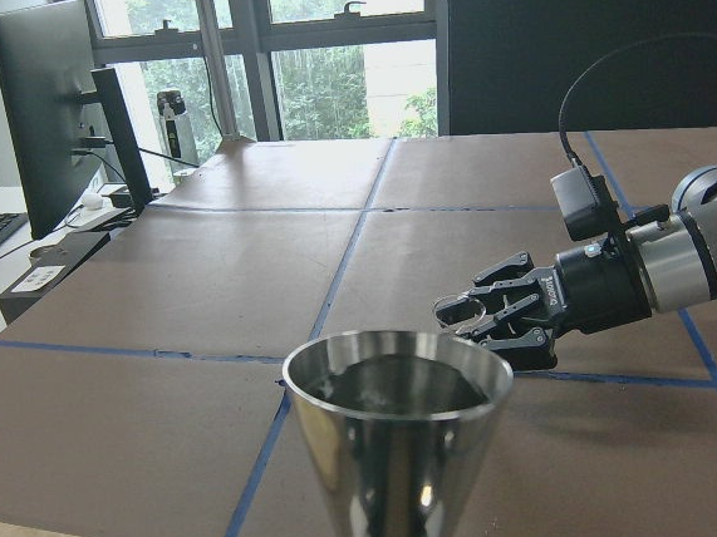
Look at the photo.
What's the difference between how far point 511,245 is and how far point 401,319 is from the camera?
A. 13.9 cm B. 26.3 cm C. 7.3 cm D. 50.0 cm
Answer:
A.
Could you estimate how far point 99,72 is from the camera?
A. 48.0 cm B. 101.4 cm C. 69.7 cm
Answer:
B.
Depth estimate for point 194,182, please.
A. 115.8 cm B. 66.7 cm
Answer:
A.
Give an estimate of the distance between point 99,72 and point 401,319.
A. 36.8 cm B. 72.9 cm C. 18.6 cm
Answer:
B.
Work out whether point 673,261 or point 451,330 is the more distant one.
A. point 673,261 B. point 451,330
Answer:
B.
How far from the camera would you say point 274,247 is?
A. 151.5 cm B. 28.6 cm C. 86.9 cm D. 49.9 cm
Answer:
C.
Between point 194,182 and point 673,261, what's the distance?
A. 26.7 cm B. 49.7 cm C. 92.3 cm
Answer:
C.
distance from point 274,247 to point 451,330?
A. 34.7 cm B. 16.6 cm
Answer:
A.
